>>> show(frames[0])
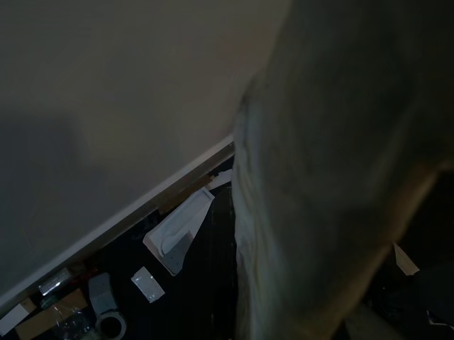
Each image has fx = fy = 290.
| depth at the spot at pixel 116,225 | 56.0 cm |
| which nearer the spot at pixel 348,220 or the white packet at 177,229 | The spot at pixel 348,220 |
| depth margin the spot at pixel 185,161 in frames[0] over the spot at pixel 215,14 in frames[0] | 28.1 cm |
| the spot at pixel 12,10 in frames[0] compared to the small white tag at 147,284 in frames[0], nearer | The spot at pixel 12,10 in frames[0] |
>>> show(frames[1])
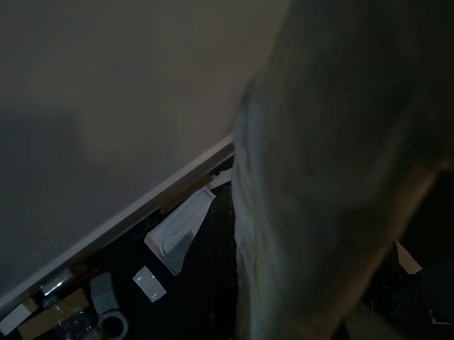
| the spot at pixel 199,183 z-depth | 64.5 cm |
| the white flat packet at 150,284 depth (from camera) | 59.2 cm |
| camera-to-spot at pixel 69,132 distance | 28.3 cm |
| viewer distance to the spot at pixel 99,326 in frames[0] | 55.2 cm |
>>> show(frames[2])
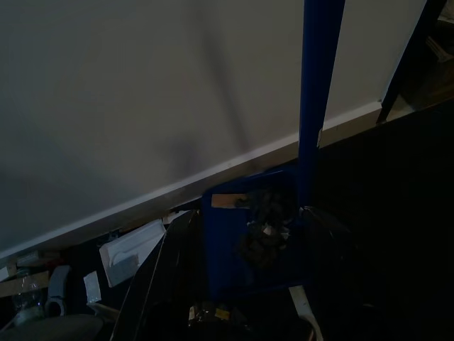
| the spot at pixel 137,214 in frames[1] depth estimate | 58.5 cm |
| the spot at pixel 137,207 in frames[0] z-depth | 56.4 cm |
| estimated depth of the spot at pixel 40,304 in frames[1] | 53.6 cm |
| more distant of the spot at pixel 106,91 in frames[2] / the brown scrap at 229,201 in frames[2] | The brown scrap at 229,201 in frames[2] |
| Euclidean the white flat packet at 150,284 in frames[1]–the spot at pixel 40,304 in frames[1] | 20.3 cm |
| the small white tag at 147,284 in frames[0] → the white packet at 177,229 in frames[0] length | 12.7 cm |
